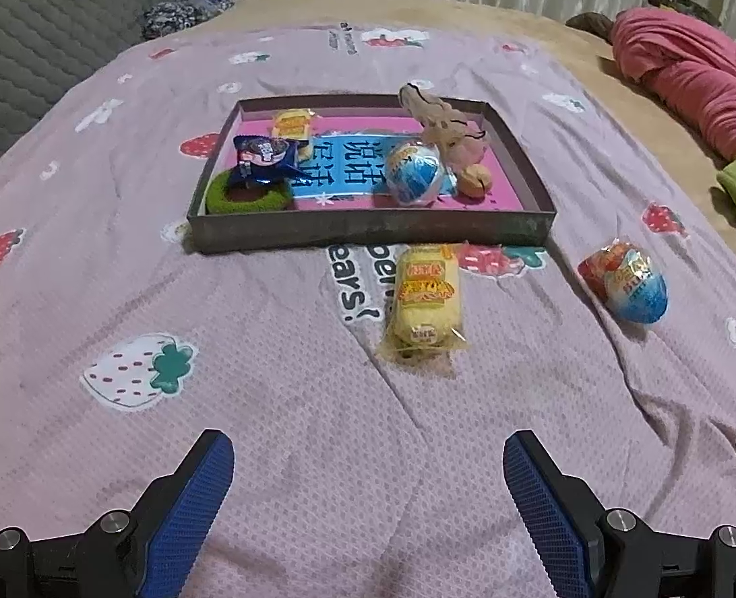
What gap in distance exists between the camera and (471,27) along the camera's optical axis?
0.934 meters

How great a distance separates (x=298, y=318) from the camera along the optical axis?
27.5cm

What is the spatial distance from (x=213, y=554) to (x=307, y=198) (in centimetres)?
29.3

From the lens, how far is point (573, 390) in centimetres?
23.2

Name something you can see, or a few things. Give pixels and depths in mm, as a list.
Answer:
- blue cookie pack (265,157): 331 mm
- wrapped toy egg (629,281): 254 mm
- yellow cake pack (424,301): 247 mm
- shallow dark tray (373,230): 324 mm

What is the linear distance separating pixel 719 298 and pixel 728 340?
5.7cm

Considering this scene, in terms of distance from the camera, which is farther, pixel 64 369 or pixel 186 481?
pixel 64 369

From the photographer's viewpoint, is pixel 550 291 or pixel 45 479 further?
pixel 550 291

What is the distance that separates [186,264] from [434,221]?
0.197m

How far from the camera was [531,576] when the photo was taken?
15.8 centimetres

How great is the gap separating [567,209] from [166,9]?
1.280 meters

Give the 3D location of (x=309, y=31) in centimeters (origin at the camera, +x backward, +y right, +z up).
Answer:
(-74.0, -12.4, 56.4)

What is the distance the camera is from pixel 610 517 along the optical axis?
0.225 ft

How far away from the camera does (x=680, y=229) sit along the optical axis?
14.10 inches

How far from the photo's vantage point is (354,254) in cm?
32.4

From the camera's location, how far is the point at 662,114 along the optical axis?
652mm

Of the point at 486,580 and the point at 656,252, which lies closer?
the point at 486,580

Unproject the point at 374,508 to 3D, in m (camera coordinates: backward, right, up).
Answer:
(-0.184, 0.003, -0.101)
